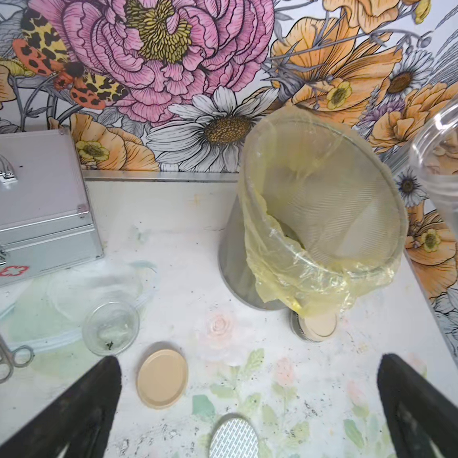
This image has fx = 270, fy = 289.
Set the gripper width for the tan lid at (162, 374): how wide is it, in mm?
Answer:
That'd be about 77 mm.
How much distance separates the camera from the yellow bag, in mm?
Answer:
550 mm, roughly.
